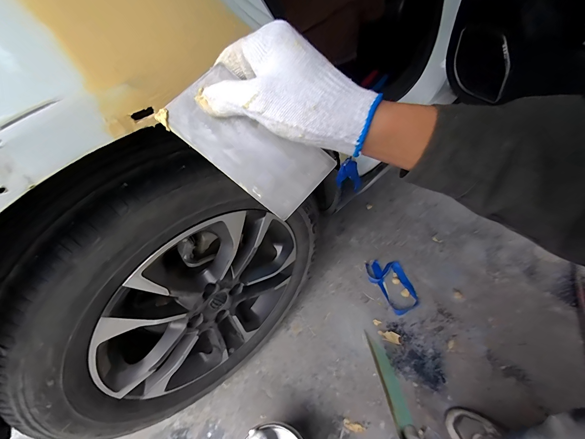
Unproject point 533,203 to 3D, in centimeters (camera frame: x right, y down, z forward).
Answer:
(17.9, -1.2, 20.8)

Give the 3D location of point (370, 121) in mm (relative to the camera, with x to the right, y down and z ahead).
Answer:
(54, -68, 196)

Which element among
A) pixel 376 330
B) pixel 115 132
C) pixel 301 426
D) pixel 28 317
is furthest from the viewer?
pixel 376 330

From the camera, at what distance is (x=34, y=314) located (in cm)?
31.6

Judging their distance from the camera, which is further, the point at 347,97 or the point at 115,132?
the point at 115,132

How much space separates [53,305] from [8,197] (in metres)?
0.168

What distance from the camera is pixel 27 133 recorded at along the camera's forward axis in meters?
0.200

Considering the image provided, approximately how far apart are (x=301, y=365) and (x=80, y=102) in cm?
75.0

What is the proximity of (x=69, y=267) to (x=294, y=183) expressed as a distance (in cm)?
27.4

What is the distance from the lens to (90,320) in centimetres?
36.5

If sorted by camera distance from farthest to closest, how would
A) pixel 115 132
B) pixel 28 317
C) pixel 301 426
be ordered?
pixel 301 426
pixel 28 317
pixel 115 132

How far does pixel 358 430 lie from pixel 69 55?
81.5cm

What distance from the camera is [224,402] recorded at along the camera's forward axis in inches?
28.40

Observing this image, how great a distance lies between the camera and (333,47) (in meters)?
0.751

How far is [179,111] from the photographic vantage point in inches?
9.36

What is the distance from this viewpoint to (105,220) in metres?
0.325

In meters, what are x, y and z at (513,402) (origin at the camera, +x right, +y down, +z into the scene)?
(0.509, 0.420, 0.647)

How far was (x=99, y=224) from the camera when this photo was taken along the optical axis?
1.060ft

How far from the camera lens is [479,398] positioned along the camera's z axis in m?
0.660

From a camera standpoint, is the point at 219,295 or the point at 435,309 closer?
the point at 219,295

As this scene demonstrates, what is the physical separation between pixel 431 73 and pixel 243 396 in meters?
1.050

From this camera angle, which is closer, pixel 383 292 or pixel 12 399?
pixel 12 399

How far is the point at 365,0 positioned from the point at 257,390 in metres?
1.192
